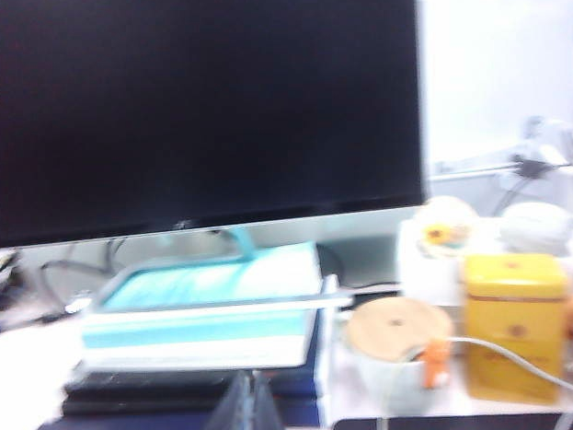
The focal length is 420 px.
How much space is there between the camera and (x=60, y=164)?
474 mm

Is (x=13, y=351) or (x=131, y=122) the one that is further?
(x=13, y=351)

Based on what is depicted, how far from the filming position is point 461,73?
0.636 m

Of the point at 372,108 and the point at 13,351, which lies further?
the point at 13,351

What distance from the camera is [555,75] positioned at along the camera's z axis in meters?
0.613

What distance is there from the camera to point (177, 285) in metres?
0.527

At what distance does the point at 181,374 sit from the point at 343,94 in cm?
33.2

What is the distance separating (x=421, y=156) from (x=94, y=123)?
345mm

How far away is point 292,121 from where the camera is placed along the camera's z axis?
425 millimetres

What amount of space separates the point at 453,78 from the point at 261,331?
1.572 ft

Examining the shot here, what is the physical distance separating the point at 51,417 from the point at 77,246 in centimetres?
29.0

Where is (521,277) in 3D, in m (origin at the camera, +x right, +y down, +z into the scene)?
(0.206, 0.055, 0.365)

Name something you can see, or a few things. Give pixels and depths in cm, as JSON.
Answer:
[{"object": "round wooden lid", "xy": [398, 349], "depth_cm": 38.1}, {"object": "yellow tin", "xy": [513, 321], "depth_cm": 37.4}]

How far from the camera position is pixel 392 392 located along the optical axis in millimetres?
387

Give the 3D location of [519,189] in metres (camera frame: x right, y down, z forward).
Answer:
(0.317, -0.035, 0.568)

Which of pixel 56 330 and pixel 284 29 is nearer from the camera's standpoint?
pixel 284 29

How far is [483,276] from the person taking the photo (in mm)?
377

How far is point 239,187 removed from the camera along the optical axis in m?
0.455
